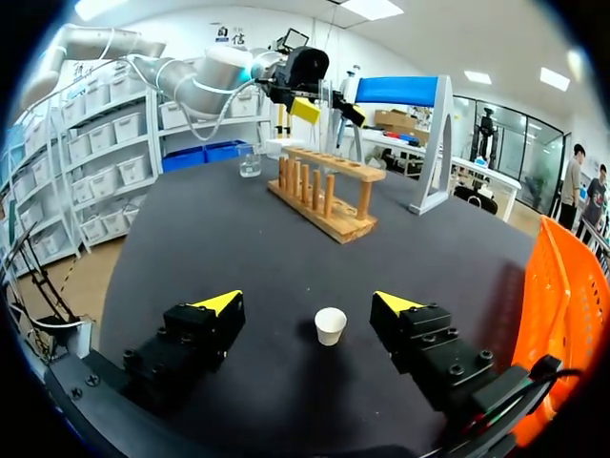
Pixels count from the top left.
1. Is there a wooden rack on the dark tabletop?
Yes, there is.
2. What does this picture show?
An open gripper faces a small white cup-shaped object on a dark table, with a wooden rack, a robot arm and shelves of white bins beyond it and an orange basket on the right.
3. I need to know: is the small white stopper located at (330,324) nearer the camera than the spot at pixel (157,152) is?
yes
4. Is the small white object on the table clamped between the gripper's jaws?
No, it's resting between the open jaws.
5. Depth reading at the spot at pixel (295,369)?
108mm
